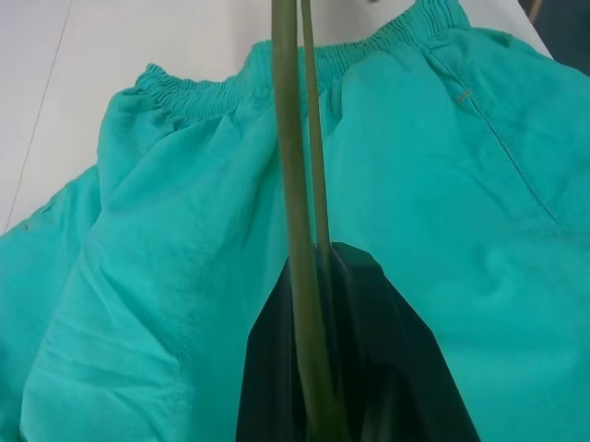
* **range to the spot at pixel (315, 419) (millimeters):** 61
* **true distance the spot at pixel (101, 328) to the spot at pixel (471, 369) (millimeters):** 164
* **straight-line distance the spot at pixel (569, 159) to the spot at pixel (367, 123) (millimeters):** 99
